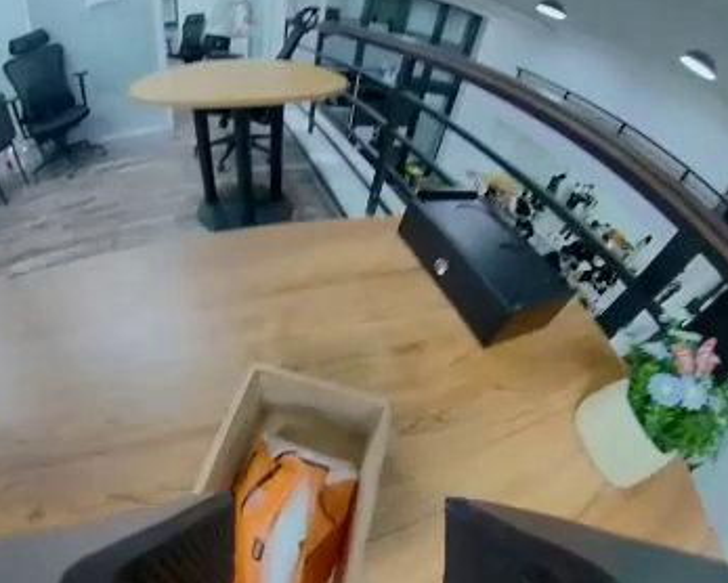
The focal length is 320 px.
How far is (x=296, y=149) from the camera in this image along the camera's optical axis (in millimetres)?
2639

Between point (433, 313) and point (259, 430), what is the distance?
0.928 feet

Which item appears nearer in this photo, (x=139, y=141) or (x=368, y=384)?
(x=368, y=384)

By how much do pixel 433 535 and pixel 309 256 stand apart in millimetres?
399

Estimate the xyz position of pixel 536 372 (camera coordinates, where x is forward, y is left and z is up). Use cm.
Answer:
(41.2, -24.5, -10.7)

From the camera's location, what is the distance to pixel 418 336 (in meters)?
0.412

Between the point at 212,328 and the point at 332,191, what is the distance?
184.3cm

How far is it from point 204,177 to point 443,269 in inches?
70.15

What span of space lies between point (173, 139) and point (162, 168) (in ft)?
2.118

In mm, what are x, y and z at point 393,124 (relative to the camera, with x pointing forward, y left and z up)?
(1499, -147, 810)

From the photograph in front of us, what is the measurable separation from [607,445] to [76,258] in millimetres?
2224

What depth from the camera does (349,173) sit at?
87.49 inches

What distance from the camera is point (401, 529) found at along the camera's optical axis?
24.4 centimetres

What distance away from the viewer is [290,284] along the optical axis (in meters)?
0.435

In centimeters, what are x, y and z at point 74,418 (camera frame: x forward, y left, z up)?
(24.5, 31.3, -12.5)

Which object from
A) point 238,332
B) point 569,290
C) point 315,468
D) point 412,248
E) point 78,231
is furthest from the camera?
point 78,231

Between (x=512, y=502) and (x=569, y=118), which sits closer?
(x=512, y=502)

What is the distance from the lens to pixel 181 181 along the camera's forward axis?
205.9cm

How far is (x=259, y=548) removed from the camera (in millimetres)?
150

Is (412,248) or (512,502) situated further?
(412,248)

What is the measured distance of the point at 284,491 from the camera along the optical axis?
7.12 inches

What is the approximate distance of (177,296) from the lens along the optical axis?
1.263ft

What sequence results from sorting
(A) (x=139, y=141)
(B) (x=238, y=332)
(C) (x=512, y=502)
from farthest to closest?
1. (A) (x=139, y=141)
2. (B) (x=238, y=332)
3. (C) (x=512, y=502)
